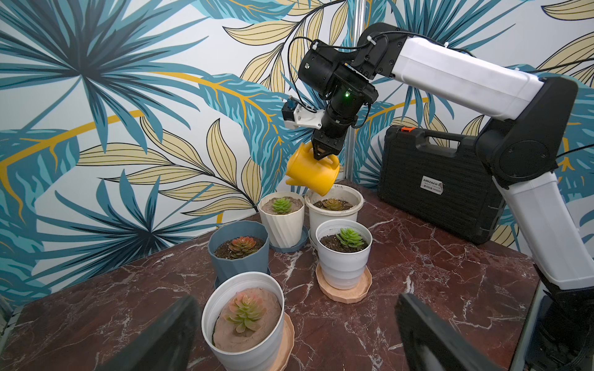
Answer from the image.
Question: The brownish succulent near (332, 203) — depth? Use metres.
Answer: Around 0.620 m

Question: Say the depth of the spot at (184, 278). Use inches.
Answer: Around 21.3 in

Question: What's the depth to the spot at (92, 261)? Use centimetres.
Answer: Around 56.4 cm

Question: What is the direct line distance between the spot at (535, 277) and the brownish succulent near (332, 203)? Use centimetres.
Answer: Around 52.4 cm

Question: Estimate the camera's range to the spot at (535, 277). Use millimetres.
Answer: Around 518 mm

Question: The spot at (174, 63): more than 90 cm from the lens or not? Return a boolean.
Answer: False

